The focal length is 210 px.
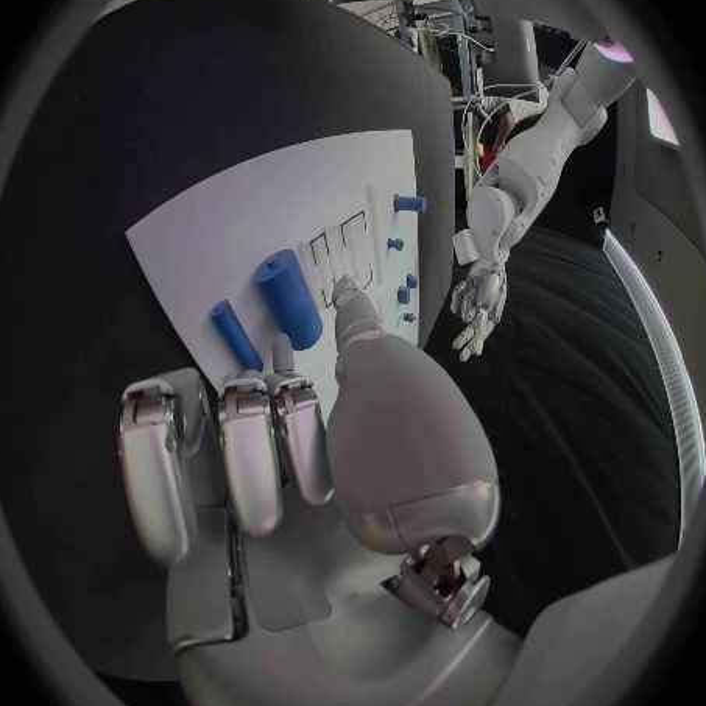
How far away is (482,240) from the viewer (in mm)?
308

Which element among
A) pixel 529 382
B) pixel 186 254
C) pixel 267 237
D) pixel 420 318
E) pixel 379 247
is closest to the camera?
pixel 186 254

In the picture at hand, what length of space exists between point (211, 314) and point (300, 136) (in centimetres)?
13.7

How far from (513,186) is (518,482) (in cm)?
69.1

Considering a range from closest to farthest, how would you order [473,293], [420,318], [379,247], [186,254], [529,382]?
[186,254] → [379,247] → [473,293] → [420,318] → [529,382]

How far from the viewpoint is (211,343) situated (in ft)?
0.41

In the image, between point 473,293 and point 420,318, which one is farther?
point 420,318

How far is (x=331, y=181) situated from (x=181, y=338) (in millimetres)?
168

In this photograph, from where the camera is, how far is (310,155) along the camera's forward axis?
15.0 centimetres

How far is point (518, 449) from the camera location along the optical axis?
0.59 m

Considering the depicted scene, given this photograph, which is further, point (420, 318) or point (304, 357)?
point (420, 318)

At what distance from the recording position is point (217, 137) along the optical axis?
90 millimetres

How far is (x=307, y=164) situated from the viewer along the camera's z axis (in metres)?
0.15

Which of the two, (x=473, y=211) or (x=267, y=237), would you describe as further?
(x=473, y=211)

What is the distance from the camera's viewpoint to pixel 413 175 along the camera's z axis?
30.3 centimetres

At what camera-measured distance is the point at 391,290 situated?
1.051ft

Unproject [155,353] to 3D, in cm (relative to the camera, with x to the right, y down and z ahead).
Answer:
(-12.4, 0.0, 9.5)

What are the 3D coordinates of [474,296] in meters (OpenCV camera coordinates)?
(0.254, -0.093, 0.390)

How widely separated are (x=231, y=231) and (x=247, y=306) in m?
0.04

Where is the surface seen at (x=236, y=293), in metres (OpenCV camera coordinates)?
(-0.083, -0.034, 0.132)

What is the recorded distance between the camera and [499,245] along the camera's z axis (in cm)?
30.5

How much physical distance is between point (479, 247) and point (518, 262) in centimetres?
152.2
